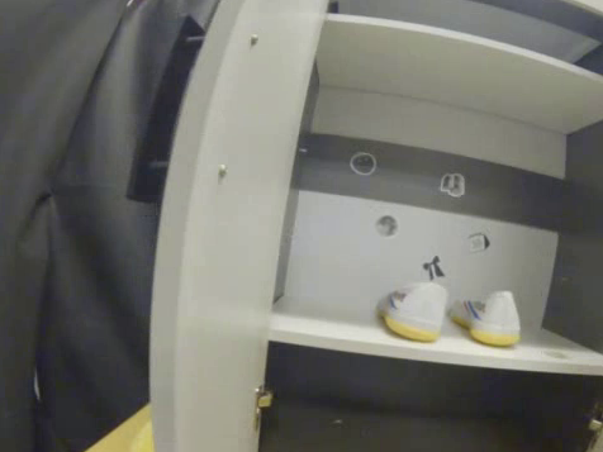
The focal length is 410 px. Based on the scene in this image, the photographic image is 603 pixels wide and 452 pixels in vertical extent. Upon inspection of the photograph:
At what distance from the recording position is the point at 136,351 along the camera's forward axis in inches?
39.44

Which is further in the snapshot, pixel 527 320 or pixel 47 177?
pixel 47 177

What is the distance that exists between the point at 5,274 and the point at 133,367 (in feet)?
1.525

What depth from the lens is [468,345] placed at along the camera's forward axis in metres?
0.504

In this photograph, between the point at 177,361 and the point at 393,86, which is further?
the point at 393,86

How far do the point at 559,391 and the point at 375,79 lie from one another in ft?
2.445

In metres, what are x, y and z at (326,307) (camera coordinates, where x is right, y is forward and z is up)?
(0.043, 0.694, -0.161)

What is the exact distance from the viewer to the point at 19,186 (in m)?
0.888

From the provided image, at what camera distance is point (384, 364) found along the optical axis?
29.12 inches

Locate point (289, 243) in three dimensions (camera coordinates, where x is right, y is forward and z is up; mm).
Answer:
(-22, 720, -35)

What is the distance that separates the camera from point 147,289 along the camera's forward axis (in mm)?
1027

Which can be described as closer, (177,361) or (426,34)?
(177,361)

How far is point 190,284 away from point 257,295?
0.196m

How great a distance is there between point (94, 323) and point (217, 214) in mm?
962

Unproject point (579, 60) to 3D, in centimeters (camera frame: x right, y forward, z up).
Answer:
(55.2, 63.2, 42.9)

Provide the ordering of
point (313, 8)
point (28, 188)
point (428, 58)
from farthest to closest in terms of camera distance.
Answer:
point (28, 188) → point (428, 58) → point (313, 8)

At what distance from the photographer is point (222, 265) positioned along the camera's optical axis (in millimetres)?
275

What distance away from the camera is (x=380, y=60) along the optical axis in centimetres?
61.9

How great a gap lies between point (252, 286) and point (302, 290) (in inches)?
15.93

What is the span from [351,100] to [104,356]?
3.174ft

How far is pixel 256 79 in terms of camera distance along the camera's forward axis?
28.2 centimetres

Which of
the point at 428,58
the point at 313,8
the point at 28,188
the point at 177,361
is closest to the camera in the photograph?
the point at 177,361

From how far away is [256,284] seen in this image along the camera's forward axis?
0.392 metres
